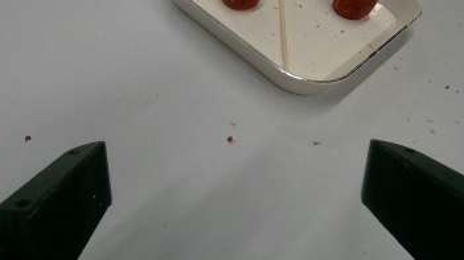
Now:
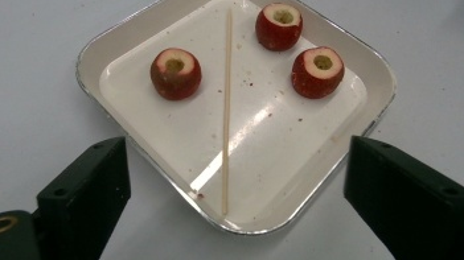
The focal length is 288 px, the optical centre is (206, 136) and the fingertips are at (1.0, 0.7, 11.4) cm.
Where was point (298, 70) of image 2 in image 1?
out of view
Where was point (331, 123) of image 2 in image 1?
[368, 36]
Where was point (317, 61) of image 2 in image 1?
out of view
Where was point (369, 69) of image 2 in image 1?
[397, 3]
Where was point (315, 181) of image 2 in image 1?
[357, 65]
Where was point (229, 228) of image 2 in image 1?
[289, 75]
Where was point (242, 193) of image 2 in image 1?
[298, 71]
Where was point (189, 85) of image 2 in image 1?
out of view
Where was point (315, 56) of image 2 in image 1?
out of view
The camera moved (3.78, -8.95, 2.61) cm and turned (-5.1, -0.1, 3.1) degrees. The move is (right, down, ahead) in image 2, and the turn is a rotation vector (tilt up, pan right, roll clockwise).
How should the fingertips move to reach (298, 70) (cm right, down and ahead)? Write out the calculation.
Same point in image 1: out of view, so can't triangulate
Depth ≈ 17.0 cm
Right of the camera = (x − centre x) × depth ÷ focal length = (298 − 206) × 17.0 ÷ 288 = 5.4 cm
Down from the camera = (y − centre y) × depth ÷ focal length = (70 − 136) × 17.0 ÷ 288 = -3.9 cm
From the fingertips = (right, down, depth) − fingertips = (5.4, -3.9, 17.0) − (1.0, 0.7, 11.4) = (4.4, -4.6, 5.6) cm
Is that point where the fingertips would close? no
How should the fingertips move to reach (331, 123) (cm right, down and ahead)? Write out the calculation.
Same point in image 1: (368, 36)
Lens distortion: small
Corrected for the turn = (368, 36) rotated by (5.1, 0.1, -3.1) degrees = (368, -3)
Disparity in y = -3 − 123 = -126 px
Pixels from centre = -3 − 136 = -139 px
Depth = (focal length × move down − pixels from centre × move ahead) ÷ disparity = (288 × (-8.95) − (-139) × 2.61) ÷ (-126) = (-2577.6 − (-362.79)) ÷ (-126) = -2214.81 ÷ (-126) = 17.6 cm
Right of the camera = (x − centre x) × depth ÷ focal length = (331 − 206) × 17.6 ÷ 288 = 7.6 cm
Down from the camera = (y − centre y) × depth ÷ focal length = (123 − 136) × 17.6 ÷ 288 = -0.8 cm
From the fingertips = (right, down, depth) − fingertips = (7.6, -0.8, 17.6) − (1.0, 0.7, 11.4) = (6.6, -1.5, 6.2) cm
Is that point where the fingertips would close? no
